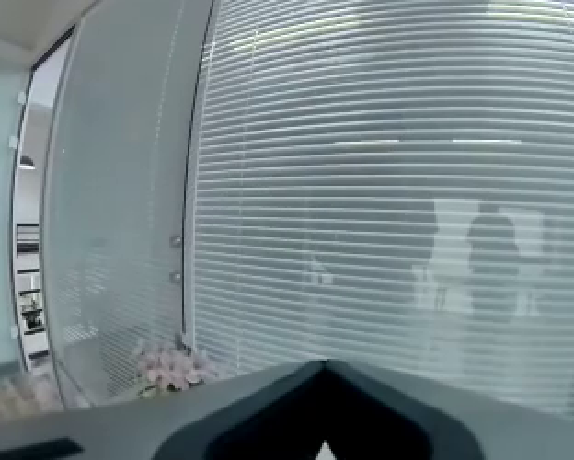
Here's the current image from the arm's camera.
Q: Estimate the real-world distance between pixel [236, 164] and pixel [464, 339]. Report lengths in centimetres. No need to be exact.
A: 63 cm.
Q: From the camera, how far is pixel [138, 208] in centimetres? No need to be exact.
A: 85 cm.
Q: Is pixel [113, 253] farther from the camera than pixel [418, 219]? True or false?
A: True.
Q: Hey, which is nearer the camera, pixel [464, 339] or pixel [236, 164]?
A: Pixel [464, 339].
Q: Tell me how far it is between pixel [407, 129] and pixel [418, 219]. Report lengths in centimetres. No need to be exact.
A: 18 cm.
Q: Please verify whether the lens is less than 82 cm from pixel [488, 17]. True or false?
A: True.
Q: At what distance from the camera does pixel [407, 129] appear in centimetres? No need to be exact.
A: 49 cm.
